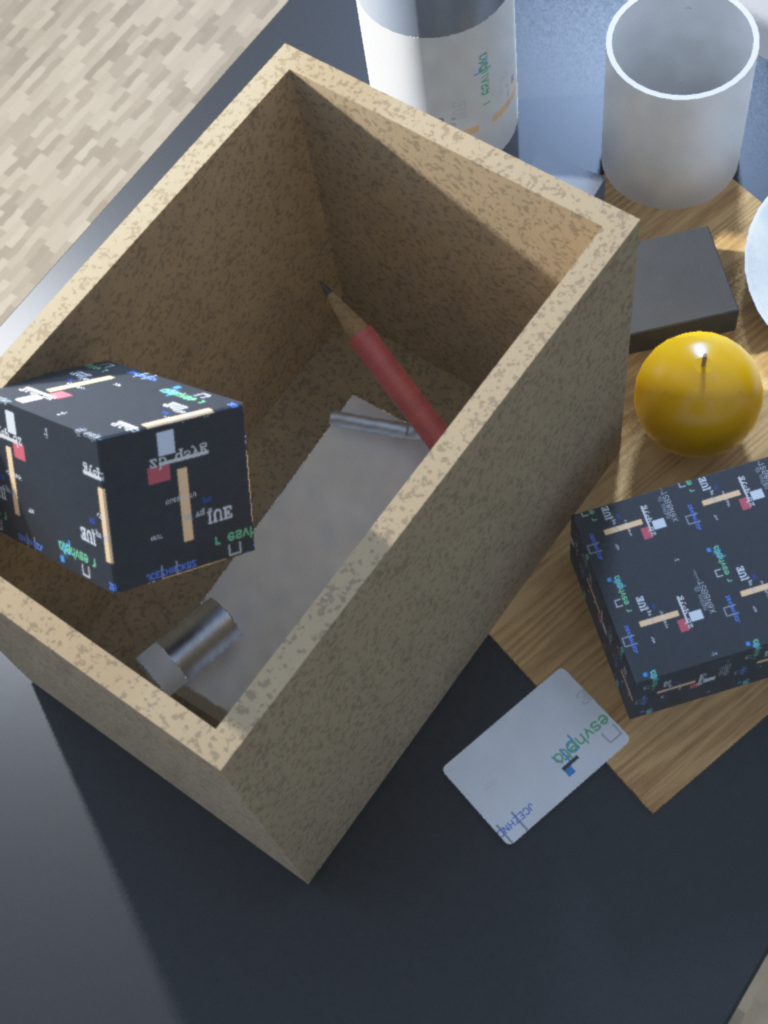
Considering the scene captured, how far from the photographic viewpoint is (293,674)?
56.7 cm

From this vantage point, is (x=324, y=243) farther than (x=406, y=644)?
Yes

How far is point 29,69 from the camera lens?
208.3 centimetres

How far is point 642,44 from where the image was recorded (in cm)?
88.6

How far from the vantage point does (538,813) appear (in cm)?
75.3

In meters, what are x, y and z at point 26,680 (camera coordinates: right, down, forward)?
(-0.201, 0.095, 0.819)

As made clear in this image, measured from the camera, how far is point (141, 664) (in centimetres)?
73.3

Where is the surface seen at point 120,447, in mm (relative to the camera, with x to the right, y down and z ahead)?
(-102, -25, 563)

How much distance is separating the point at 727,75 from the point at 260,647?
1.493ft

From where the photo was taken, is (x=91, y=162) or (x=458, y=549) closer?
(x=458, y=549)

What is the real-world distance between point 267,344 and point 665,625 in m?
0.274

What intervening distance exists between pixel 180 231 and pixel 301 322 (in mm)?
164

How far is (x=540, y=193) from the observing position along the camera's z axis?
65.2cm

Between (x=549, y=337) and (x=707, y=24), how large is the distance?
353 mm

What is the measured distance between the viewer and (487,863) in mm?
748

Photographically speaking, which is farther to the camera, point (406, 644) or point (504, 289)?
point (504, 289)

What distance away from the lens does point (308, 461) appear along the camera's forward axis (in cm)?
80.3

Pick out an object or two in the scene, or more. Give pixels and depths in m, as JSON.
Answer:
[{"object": "box", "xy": [123, 474], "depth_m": 0.566}, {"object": "card", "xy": [535, 755], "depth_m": 0.766}]
